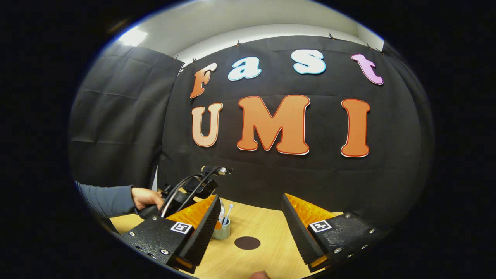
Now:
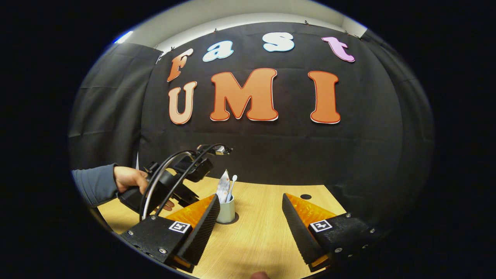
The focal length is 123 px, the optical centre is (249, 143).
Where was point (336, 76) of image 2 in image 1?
[368, 104]
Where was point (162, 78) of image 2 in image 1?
[185, 93]
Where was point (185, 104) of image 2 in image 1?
[210, 126]
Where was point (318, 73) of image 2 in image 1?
[351, 101]
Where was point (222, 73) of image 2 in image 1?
[251, 96]
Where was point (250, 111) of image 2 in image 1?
[281, 143]
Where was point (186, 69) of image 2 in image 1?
[210, 86]
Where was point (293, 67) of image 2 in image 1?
[326, 94]
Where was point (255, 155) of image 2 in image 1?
[282, 187]
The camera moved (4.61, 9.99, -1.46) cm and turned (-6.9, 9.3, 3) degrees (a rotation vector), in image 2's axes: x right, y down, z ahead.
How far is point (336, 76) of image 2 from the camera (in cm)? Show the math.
Match in image 1: (368, 104)
Lens distortion: too large to triangulate
Depth by eye ≈ 42.2 cm
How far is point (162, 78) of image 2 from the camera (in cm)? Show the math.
Match in image 1: (185, 93)
Lens distortion: too large to triangulate
Depth by eye ≈ 70.4 cm
